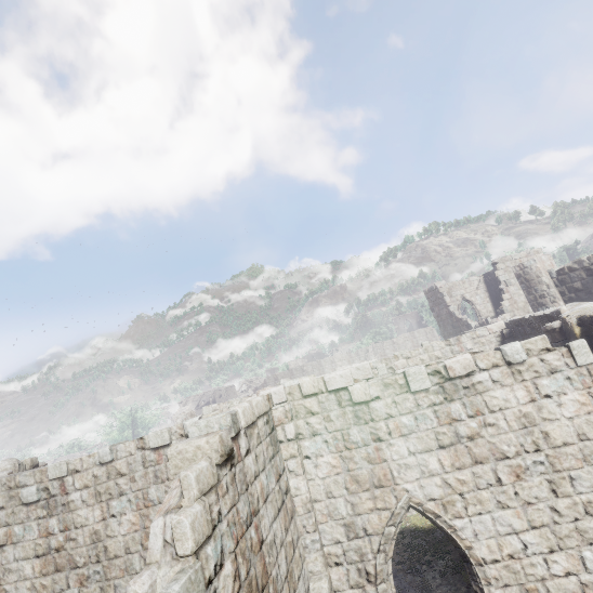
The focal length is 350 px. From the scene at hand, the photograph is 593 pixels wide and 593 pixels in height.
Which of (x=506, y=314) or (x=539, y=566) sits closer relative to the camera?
(x=539, y=566)

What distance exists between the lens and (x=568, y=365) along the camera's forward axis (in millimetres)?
7177

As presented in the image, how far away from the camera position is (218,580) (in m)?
3.98

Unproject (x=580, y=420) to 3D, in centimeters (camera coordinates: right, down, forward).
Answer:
(542, 239, 694)

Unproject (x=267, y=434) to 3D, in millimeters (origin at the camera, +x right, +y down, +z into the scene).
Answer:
(-599, 2799, 7002)

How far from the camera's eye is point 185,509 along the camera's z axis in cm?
395

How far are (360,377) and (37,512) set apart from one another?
885 centimetres

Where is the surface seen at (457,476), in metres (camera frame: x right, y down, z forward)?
(3.17, 3.61, 7.11)

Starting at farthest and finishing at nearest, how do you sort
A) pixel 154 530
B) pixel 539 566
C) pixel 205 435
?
pixel 539 566
pixel 205 435
pixel 154 530

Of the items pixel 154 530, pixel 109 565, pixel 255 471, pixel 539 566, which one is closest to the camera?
pixel 154 530

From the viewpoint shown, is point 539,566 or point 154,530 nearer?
point 154,530

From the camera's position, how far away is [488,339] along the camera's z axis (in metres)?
16.2

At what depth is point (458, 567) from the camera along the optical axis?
11430 millimetres

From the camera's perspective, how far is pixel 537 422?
7060 millimetres

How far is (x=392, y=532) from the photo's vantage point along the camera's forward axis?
280 inches

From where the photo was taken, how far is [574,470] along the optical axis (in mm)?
6823

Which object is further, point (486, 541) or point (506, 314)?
point (506, 314)

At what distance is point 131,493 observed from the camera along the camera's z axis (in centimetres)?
826

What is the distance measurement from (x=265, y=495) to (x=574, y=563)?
579 cm

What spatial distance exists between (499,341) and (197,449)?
50.7ft

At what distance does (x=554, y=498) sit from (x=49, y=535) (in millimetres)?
11316

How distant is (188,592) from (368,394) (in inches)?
196

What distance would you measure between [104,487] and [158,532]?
577 cm
